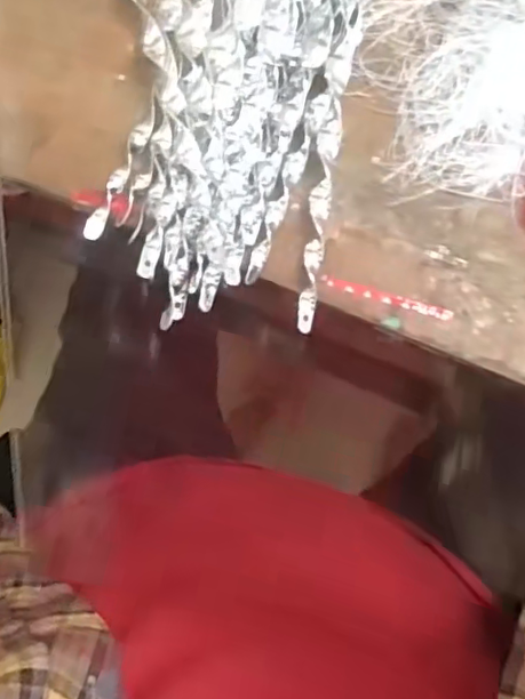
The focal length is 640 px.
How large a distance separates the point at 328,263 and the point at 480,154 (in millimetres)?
147

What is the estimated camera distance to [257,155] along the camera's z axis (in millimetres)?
423

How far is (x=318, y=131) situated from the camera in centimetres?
44.4

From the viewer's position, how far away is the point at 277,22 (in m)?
0.433

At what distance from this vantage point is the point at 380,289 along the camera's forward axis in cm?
43.7

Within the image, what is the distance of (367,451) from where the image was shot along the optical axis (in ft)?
3.820

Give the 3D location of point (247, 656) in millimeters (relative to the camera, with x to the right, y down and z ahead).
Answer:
(-8, 127, 323)

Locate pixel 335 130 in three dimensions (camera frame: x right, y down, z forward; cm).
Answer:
(5.4, -16.3, 44.5)

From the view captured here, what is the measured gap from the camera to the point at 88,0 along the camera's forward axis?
1.658 feet

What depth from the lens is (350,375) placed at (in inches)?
44.12

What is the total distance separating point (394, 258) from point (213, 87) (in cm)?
17.7

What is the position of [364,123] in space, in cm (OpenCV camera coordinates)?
(7.8, -17.5, 46.4)

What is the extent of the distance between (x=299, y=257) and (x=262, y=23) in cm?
17.5

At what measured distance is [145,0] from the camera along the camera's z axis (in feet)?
1.565

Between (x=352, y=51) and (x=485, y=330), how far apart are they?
0.743 ft

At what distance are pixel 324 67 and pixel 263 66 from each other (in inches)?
1.93

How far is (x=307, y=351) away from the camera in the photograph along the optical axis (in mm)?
1101
